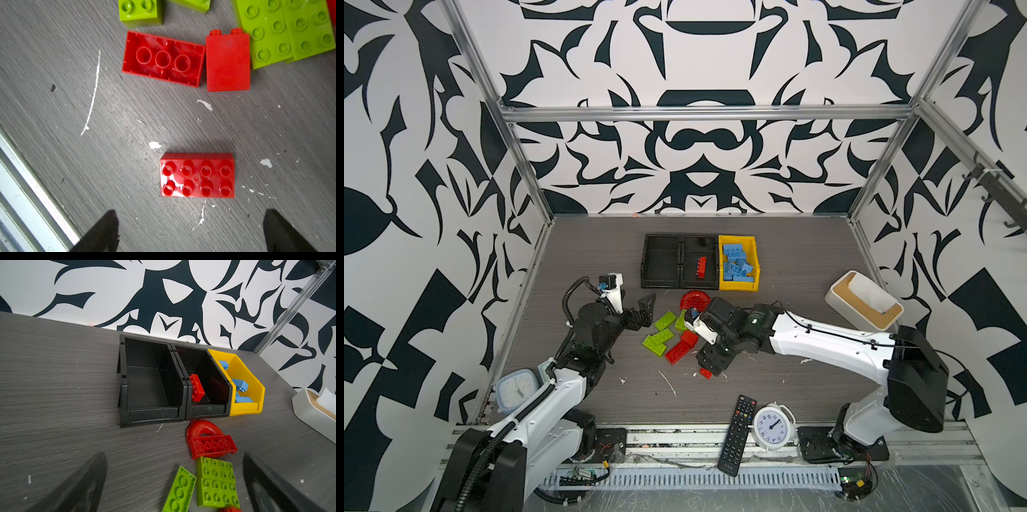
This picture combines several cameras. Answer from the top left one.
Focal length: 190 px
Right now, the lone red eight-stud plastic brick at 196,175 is 6.6 centimetres from the gripper tips.
